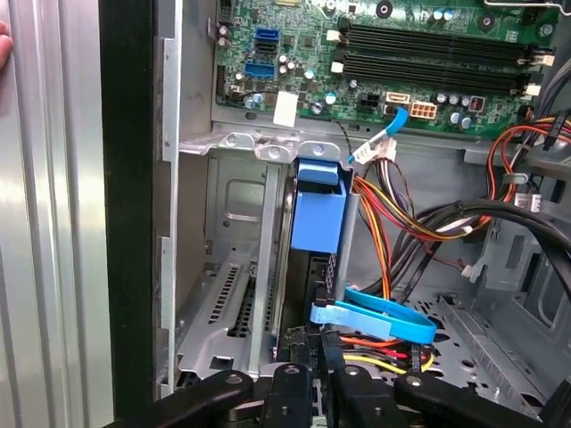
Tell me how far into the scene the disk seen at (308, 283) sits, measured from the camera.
169 millimetres.

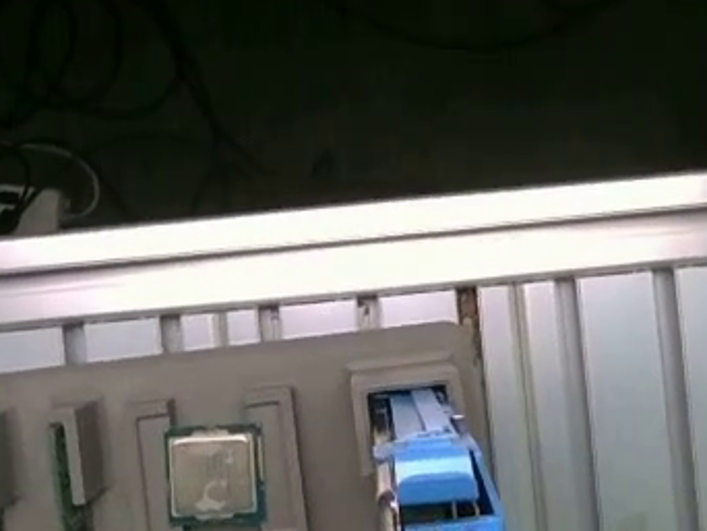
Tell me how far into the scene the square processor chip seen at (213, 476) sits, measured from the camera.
308 millimetres.

